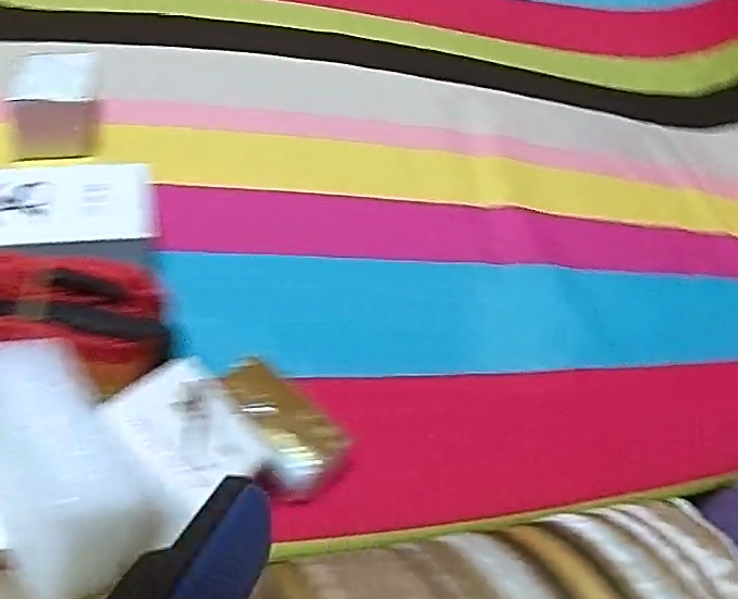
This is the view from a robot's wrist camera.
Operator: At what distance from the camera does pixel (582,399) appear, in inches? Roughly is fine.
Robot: About 11 in.
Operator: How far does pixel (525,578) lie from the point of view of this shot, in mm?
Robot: About 188 mm.
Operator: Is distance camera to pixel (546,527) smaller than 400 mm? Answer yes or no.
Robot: Yes.
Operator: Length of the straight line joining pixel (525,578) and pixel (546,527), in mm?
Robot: About 42 mm.
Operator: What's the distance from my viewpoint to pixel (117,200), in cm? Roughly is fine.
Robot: About 25 cm.
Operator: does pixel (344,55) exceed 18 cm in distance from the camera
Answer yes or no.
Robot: Yes.
